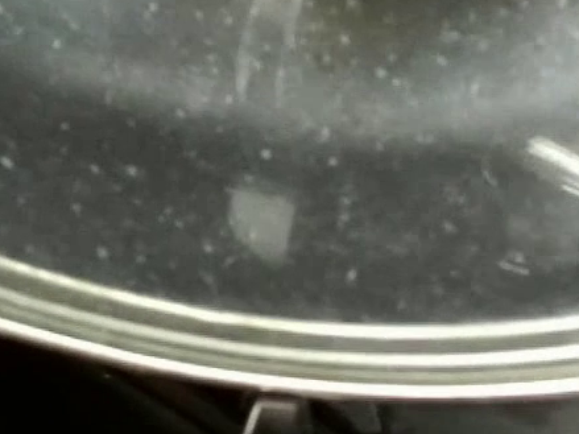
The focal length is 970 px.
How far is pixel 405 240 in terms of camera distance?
139 millimetres

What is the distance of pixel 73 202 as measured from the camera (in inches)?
5.64

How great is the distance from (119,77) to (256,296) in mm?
38

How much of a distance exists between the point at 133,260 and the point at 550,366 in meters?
0.061

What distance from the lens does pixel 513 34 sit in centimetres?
13.8

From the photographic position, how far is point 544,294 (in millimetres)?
132

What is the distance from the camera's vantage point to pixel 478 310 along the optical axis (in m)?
0.134

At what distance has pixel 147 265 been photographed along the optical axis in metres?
0.142

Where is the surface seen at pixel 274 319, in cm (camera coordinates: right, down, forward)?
(-0.2, 1.5, 13.9)

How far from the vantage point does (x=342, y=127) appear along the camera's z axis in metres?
0.144

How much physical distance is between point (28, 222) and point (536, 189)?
0.236 feet

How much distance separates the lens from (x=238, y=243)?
143 mm

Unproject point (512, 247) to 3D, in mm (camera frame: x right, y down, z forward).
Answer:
(32, 4, 135)

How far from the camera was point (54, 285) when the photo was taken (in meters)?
0.140

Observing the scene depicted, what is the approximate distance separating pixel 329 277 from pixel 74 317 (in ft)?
0.118

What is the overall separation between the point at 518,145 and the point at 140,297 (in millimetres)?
58

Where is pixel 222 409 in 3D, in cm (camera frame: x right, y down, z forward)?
(-1.9, 5.6, 28.0)
